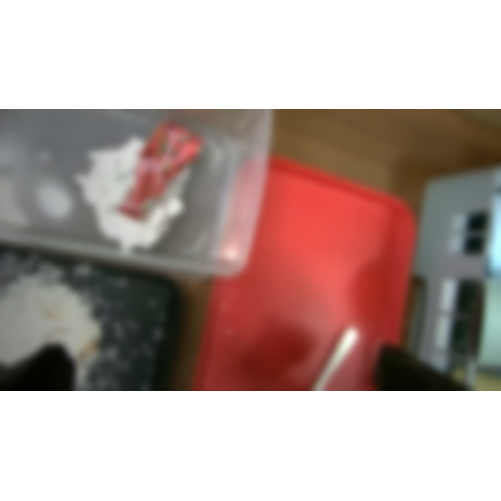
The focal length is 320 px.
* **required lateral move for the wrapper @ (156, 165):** Left
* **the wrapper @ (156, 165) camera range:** 34.7 cm
